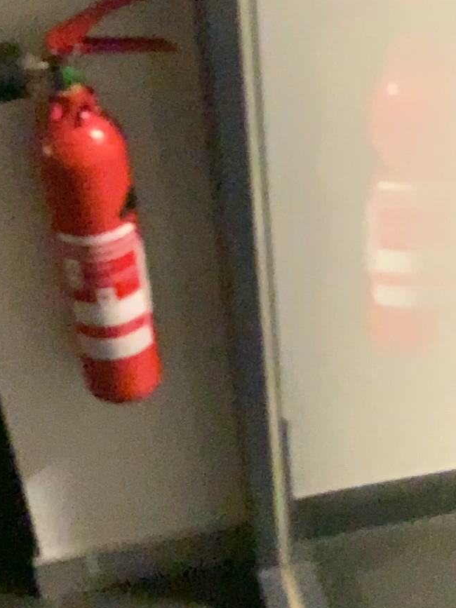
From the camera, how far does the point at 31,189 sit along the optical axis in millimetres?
1260

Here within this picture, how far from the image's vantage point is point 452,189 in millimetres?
1443

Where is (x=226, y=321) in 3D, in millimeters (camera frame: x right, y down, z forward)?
(-3, 23, 1473)

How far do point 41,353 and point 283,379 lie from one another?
32 cm

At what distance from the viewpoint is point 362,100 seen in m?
1.32

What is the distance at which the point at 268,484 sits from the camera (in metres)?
1.54

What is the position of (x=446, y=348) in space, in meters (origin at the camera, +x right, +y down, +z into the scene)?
(0.32, 0.06, 1.61)

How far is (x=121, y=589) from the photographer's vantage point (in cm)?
172

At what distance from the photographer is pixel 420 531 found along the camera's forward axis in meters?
1.81

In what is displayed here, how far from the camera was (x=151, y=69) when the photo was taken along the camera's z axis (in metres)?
1.24

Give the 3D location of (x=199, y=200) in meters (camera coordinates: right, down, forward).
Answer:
(-0.04, -0.13, 1.36)

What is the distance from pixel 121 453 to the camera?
1.59 meters

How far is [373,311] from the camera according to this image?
152 centimetres
